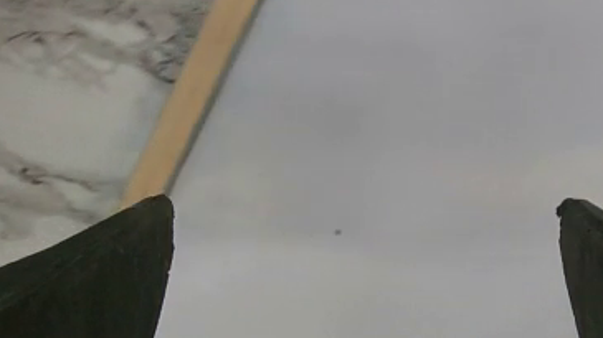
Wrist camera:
L/R of the board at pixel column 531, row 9 w.r.t. gripper:
right
fingers to the board forward along the approach axis (cm):
12.8
